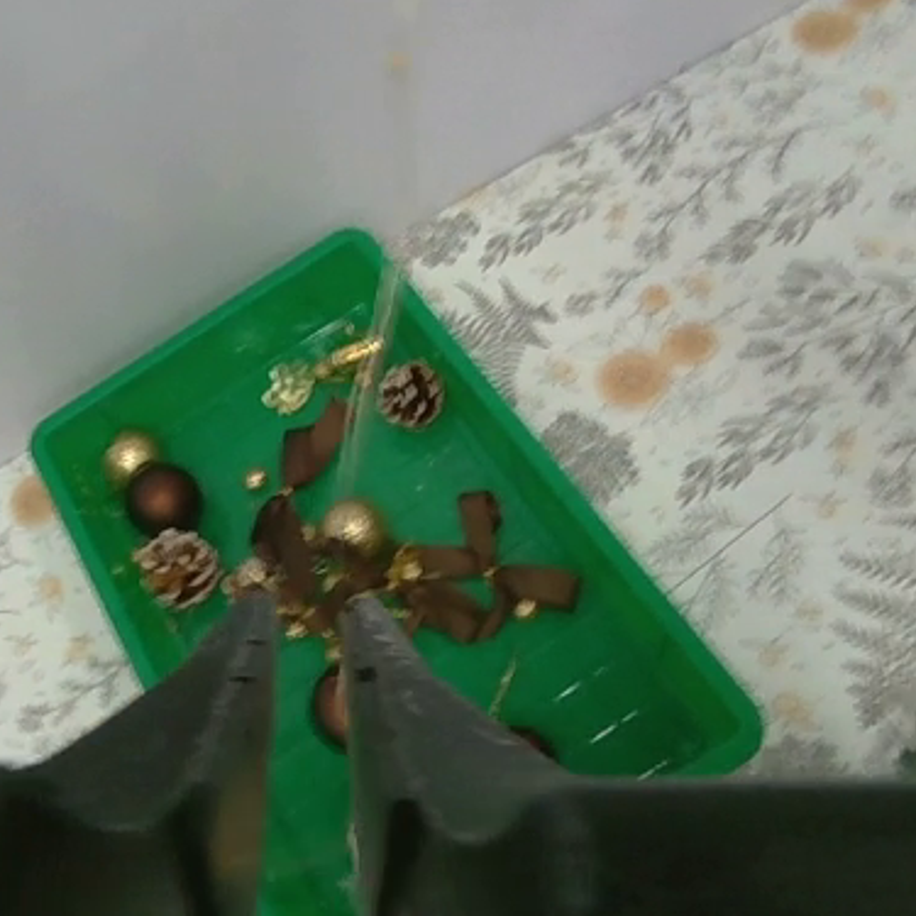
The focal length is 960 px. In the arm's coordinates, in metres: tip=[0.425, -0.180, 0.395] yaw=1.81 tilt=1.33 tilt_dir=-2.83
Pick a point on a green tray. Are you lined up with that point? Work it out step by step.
Green tray: at (621, 687)
Where the gripper would land if lowered straight down: (497, 852)
Error right in the image ≈ 0.070 m
Error up in the image ≈ 0.079 m
Image right, in the arm's axes = (cos(yaw), sin(yaw)) = (cos(1.81), sin(1.81)) = (-0.237, 0.972)
Image up, in the arm's axes = (-sin(yaw), cos(yaw)) = (-0.972, -0.237)
Move = error right × image right + error up × image up = 0.070 × (-0.237, 0.972) + 0.079 × (-0.972, -0.237) = (-0.093, 0.049) m
Goal = tip + move = (0.425, -0.180) + (-0.093, 0.049) = (0.332, -0.131) m
Distance to move = √((-0.093)² + 0.049²) = 0.105 m
Lined up (within 0.02 m)? 0.105 ≥ 0.02, so no
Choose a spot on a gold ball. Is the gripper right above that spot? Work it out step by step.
Gold ball: at (350, 523)
Where the gripper would land if lowered straight down: (497, 852)
Error right in the image ≈ -0.066 m
Error up in the image ≈ 0.168 m
Image right, in the arm's axes = (cos(yaw), sin(yaw)) = (cos(1.81), sin(1.81)) = (-0.237, 0.972)
Image up, in the arm's axes = (-sin(yaw), cos(yaw)) = (-0.972, -0.237)
Move = error right × image right + error up × image up = -0.066 × (-0.237, 0.972) + 0.168 × (-0.972, -0.237) = (-0.148, -0.104) m
Goal = tip + move = (0.425, -0.180) + (-0.148, -0.104) = (0.277, -0.284) m
Distance to move = √((-0.148)² + (-0.104)²) = 0.181 m
Lined up (within 0.02 m)? 0.181 ≥ 0.02, so no
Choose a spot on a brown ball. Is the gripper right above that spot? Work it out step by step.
Brown ball: at (164, 499)
Where the gripper would land if lowered straight down: (497, 852)
Error right in the image ≈ -0.177 m
Error up in the image ≈ 0.193 m
Image right, in the arm's axes = (cos(yaw), sin(yaw)) = (cos(1.81), sin(1.81)) = (-0.237, 0.972)
Image up, in the arm's axes = (-sin(yaw), cos(yaw)) = (-0.972, -0.237)
Move = error right × image right + error up × image up = -0.177 × (-0.237, 0.972) + 0.193 × (-0.972, -0.237) = (-0.146, -0.218) m
Goal = tip + move = (0.425, -0.180) + (-0.146, -0.218) = (0.279, -0.398) m
Distance to move = √((-0.146)² + (-0.218)²) = 0.262 m
Lined up (within 0.02 m)? 0.262 ≥ 0.02, so no
